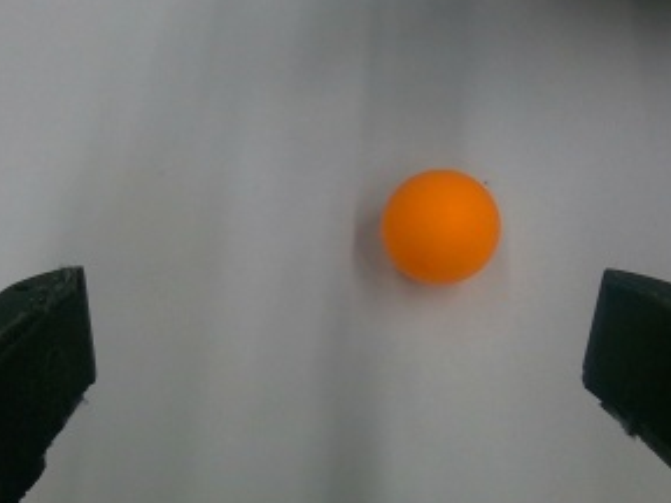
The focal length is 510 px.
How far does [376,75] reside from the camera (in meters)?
0.23

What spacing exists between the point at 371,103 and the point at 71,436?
0.18 metres

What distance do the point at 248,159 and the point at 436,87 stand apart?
3.48 inches

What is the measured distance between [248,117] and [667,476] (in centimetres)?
20.5

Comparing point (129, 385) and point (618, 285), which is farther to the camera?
point (129, 385)

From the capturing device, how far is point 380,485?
17.5cm

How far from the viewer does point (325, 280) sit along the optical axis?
19.8cm

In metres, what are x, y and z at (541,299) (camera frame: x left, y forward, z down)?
(-0.076, 0.195, 0.018)

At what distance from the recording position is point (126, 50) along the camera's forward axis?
9.33 inches

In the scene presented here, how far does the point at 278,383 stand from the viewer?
186mm

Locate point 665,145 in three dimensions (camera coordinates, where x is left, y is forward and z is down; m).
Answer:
(-0.132, 0.214, -0.043)

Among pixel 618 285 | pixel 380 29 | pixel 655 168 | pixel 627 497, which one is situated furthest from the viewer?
pixel 380 29

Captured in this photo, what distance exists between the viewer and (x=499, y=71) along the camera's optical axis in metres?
0.23

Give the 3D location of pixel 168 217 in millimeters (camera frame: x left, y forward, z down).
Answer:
(70, 208, -14)

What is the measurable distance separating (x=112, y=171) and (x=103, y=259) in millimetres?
41

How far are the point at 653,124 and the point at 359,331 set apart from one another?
0.15m

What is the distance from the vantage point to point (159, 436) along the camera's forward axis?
18.0 centimetres

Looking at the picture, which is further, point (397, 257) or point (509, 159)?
point (509, 159)

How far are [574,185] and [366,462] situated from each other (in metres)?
0.13

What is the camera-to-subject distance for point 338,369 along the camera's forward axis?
187 mm

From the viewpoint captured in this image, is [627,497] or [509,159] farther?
[509,159]

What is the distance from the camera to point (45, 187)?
8.43 inches

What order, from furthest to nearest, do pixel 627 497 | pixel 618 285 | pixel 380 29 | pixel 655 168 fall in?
pixel 380 29 > pixel 655 168 > pixel 627 497 > pixel 618 285
